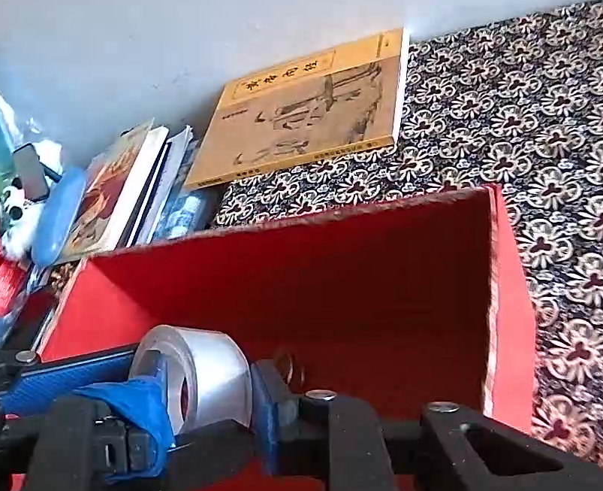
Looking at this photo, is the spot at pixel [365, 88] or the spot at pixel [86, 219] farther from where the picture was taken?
the spot at pixel [86, 219]
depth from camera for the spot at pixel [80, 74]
about 73.7 cm
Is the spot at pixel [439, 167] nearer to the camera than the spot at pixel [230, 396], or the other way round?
the spot at pixel [230, 396]
